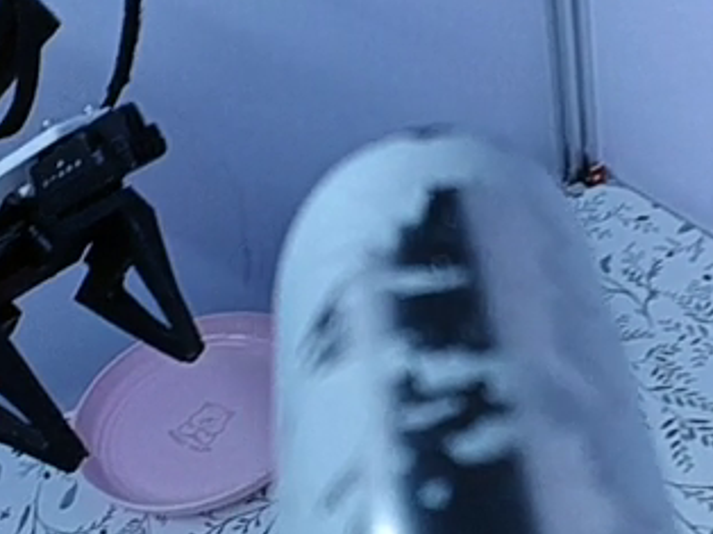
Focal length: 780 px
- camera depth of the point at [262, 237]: 69.1cm
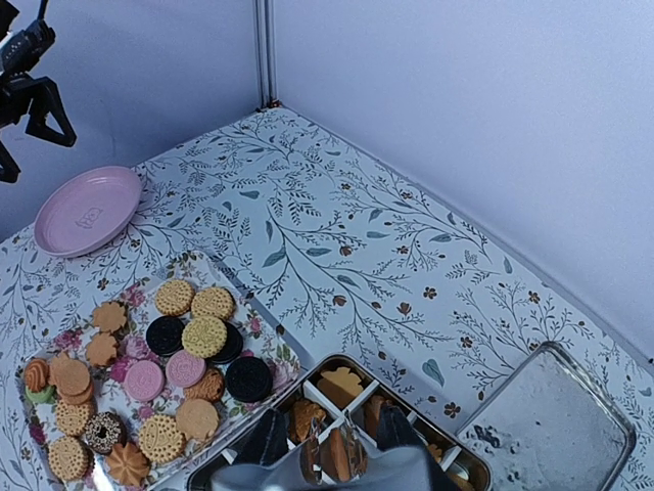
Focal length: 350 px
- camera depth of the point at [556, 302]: 38.8cm
